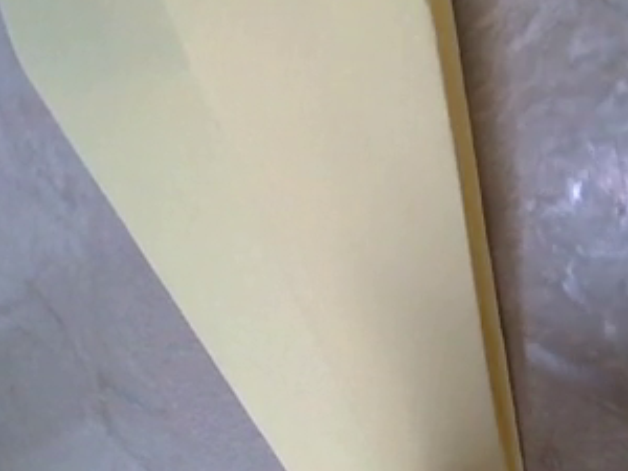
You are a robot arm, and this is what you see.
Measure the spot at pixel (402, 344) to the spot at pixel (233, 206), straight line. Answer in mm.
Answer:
about 30 millimeters
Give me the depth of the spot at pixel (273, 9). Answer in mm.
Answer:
about 80 millimeters
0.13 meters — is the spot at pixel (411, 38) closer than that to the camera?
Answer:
yes
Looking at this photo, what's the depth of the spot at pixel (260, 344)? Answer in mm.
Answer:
about 109 millimeters
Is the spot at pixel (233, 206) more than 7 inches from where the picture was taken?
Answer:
no
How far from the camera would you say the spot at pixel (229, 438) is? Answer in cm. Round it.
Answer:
about 13 centimeters
